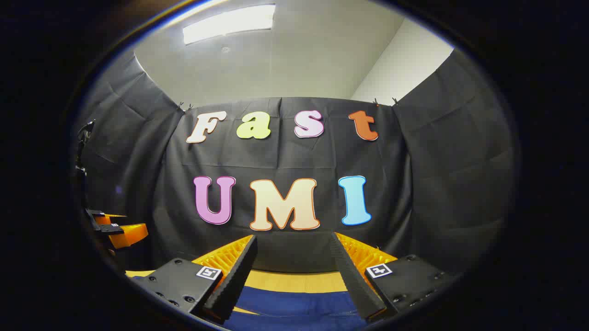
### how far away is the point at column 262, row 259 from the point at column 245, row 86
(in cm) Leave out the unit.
221

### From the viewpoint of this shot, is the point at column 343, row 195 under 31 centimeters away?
No.

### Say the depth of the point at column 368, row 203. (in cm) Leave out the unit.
72

